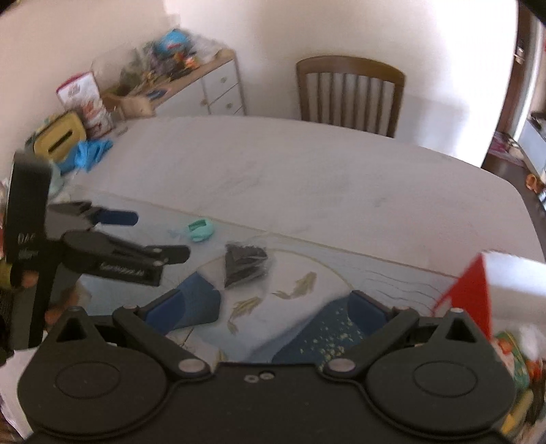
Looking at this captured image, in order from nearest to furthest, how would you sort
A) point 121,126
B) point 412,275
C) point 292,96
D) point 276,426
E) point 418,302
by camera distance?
point 276,426
point 418,302
point 412,275
point 121,126
point 292,96

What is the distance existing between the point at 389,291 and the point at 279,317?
0.416 feet

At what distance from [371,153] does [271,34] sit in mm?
874

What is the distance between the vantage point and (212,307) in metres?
0.273

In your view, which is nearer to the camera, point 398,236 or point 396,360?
point 396,360

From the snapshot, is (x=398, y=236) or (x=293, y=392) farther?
(x=398, y=236)

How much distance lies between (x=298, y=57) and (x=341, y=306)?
1084 millimetres

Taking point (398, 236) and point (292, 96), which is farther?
point (292, 96)

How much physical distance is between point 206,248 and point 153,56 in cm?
108.1

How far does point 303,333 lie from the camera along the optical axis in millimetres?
245

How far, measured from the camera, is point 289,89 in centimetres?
106.6

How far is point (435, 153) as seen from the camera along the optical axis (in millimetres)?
408

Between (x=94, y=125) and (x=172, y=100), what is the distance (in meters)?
0.274

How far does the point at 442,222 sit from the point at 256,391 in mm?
369

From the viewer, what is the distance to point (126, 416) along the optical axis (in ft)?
0.113

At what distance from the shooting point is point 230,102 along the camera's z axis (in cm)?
108.0

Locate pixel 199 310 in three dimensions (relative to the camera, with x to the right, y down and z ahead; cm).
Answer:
(-7.8, 8.7, 27.2)

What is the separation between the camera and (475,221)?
30.0 cm

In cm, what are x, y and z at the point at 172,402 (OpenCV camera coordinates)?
(-2.0, 3.6, 4.2)

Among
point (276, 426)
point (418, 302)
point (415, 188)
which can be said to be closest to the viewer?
point (276, 426)

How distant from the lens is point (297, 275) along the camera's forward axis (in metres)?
0.289

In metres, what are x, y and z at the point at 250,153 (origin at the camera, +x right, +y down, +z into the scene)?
(-0.032, -0.146, 0.450)

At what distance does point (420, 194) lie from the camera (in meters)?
0.346
